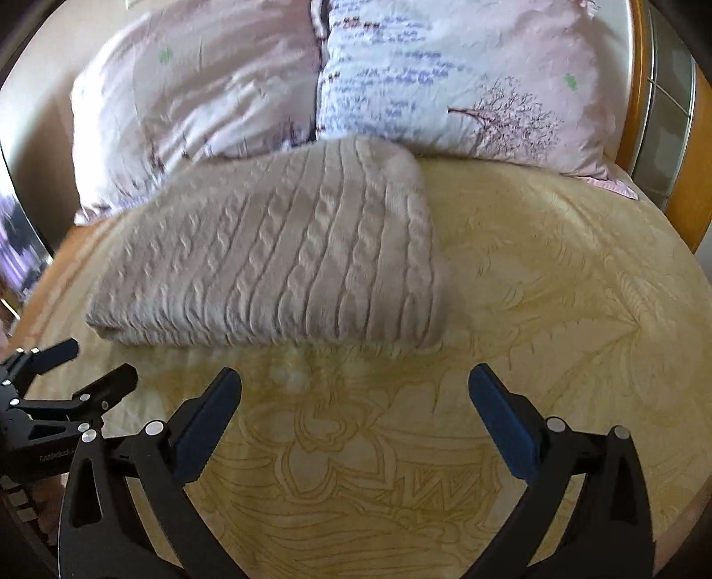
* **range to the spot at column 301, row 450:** 10.9cm
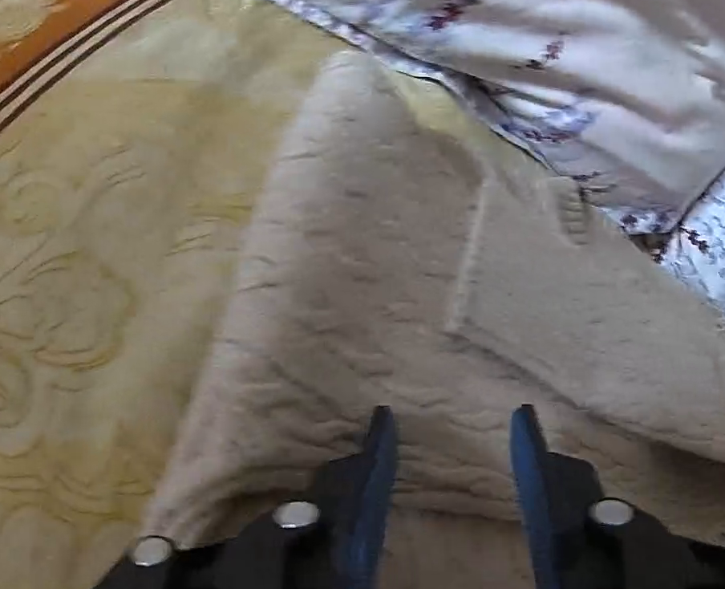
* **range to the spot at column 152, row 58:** 16.3cm
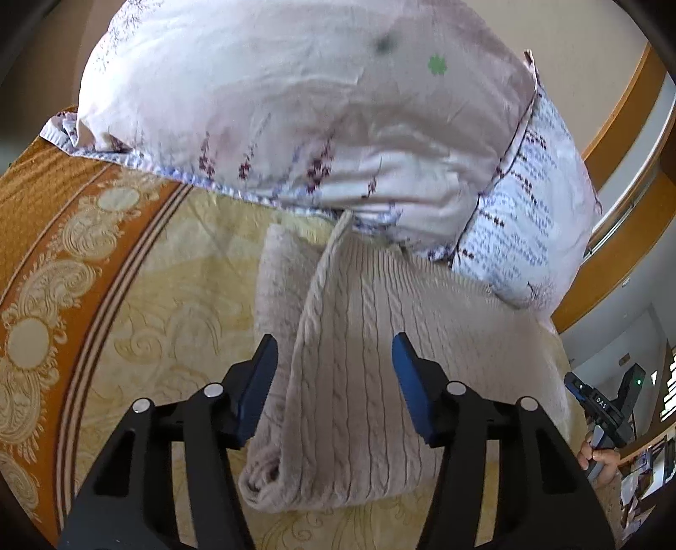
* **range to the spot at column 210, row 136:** 17.3cm
